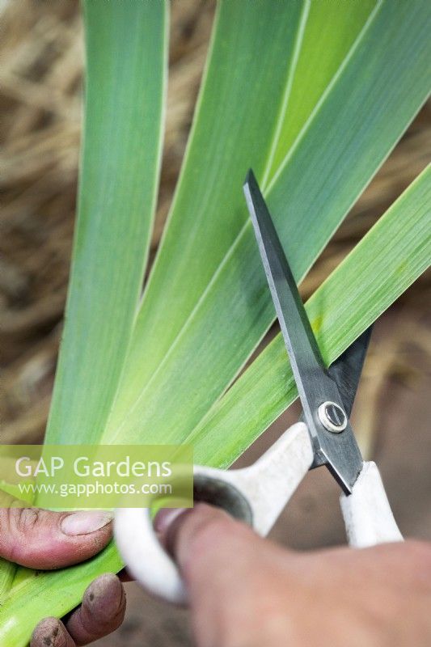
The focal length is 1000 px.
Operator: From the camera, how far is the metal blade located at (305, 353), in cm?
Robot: Around 32.1 cm
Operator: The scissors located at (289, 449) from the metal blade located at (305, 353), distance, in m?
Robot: Around 0.041 m
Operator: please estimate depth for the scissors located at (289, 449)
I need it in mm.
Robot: Around 291 mm
